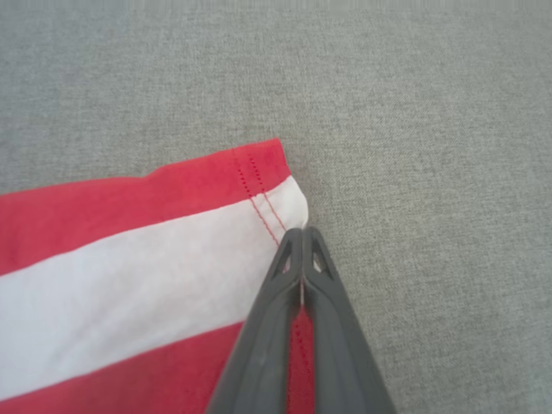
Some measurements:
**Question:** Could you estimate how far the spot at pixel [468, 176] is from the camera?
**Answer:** Estimated at 11.7 centimeters.

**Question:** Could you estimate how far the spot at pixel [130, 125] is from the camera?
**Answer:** Estimated at 12.9 centimeters.

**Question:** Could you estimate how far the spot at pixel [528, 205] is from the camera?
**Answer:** Estimated at 11.2 centimeters.

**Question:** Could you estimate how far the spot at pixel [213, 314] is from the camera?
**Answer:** Estimated at 10.1 centimeters.

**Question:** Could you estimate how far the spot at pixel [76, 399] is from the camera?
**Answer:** Estimated at 9.2 centimeters.

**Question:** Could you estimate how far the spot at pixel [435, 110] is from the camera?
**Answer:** Estimated at 12.9 centimeters.

